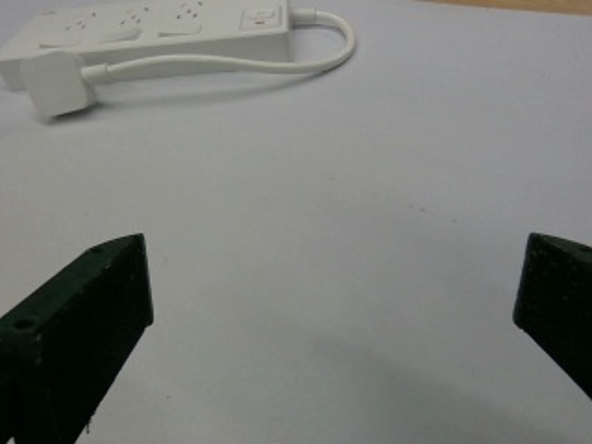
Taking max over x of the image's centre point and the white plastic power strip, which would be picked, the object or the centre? the centre
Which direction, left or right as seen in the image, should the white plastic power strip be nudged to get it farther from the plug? right
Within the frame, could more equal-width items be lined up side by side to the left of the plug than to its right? no
